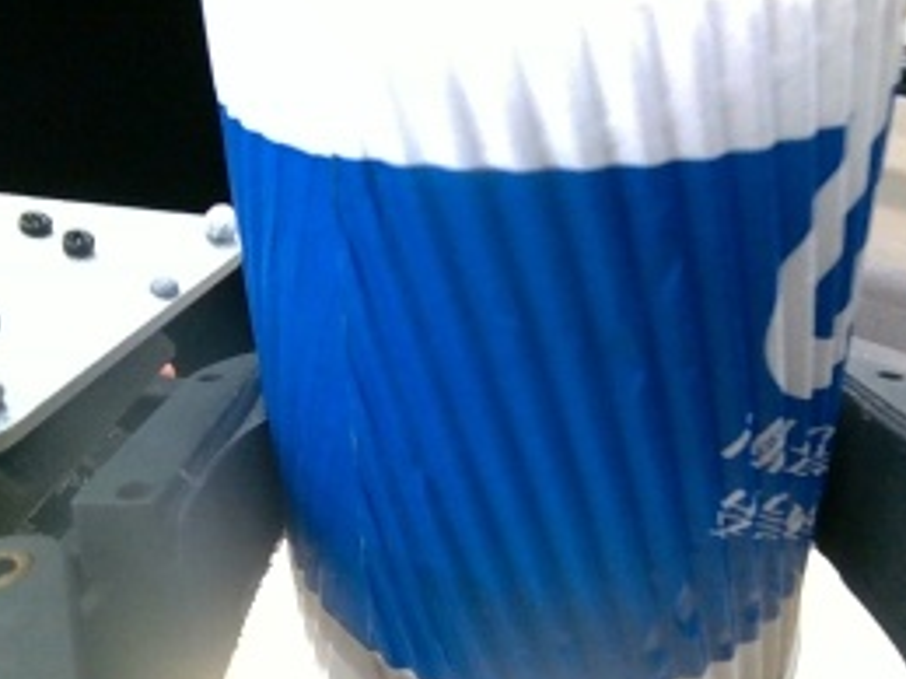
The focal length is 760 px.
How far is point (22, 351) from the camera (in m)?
0.098
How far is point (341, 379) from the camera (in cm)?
6.3
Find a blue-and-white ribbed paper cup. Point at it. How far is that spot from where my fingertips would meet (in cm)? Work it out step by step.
Where the fingertips would meet: pixel (530, 396), depth ≈ 11.2 cm
Blue-and-white ribbed paper cup: pixel (557, 120), depth ≈ 5.1 cm
Forward = object depth - fingertip depth = 5.1 - 11.2 = -6.1 cm
Right of the fingertips ≈ -0.3 cm
Down from the fingertips ≈ -2.2 cm
Straight-line distance = √(forward² + right² + down²) = √((-6.1)² + (-0.3)² + (-2.2)²) = 6.5 cm
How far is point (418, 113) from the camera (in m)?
0.051
